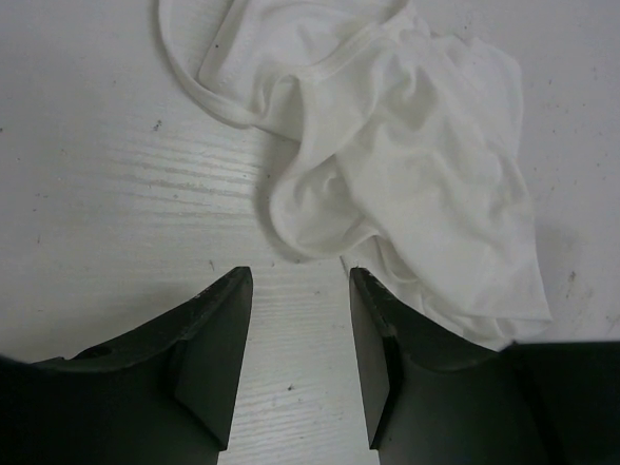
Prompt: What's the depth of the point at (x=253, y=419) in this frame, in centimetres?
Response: The camera is 19.3 cm from the point at (x=253, y=419).

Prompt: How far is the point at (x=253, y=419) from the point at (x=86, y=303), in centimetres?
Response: I'd say 9.1 cm.

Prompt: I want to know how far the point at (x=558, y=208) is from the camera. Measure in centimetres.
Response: I'd estimate 32.4 cm.

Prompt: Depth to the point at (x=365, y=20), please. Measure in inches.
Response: I'd estimate 9.2 in.

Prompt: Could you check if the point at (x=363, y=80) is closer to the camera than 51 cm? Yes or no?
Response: Yes.

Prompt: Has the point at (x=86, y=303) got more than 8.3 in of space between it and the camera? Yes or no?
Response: No.

